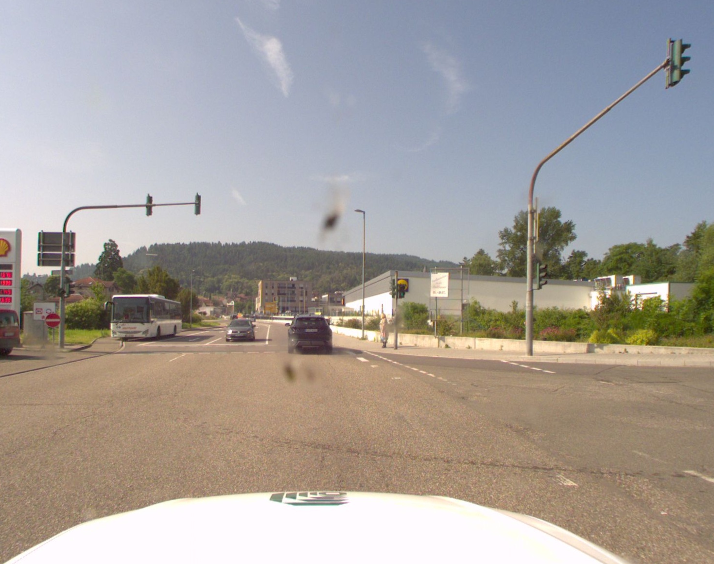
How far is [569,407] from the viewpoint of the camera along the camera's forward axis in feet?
26.7

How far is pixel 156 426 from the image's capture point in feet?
20.6

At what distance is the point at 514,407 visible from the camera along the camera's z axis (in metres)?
8.14

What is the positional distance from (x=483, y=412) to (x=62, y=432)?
20.6 feet

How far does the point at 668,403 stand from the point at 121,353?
19.3 meters

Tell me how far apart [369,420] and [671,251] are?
9200cm

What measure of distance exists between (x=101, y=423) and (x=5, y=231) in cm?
1752

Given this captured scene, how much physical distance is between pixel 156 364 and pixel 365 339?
1634 centimetres

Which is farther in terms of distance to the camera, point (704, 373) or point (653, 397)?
point (704, 373)

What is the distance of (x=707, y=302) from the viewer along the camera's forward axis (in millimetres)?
28754

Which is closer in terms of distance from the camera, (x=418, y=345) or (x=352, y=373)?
(x=352, y=373)

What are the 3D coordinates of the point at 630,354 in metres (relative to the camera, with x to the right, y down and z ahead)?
(8.18, 2.25, 15.40)

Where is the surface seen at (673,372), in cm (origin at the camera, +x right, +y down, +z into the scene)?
(729, 213, 1193)

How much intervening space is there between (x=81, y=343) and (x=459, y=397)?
20.7 meters

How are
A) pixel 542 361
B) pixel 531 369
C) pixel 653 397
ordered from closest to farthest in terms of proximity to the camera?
1. pixel 653 397
2. pixel 531 369
3. pixel 542 361

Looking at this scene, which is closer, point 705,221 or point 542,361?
point 542,361

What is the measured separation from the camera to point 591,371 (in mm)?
12625

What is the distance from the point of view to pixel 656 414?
757 centimetres

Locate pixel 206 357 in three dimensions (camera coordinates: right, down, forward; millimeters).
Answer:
(-5857, 2859, 17327)

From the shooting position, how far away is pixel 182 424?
6362 millimetres

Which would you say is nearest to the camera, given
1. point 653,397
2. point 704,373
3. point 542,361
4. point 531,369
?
point 653,397

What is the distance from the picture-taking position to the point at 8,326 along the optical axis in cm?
1589

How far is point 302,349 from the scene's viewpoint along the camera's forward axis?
63.2ft
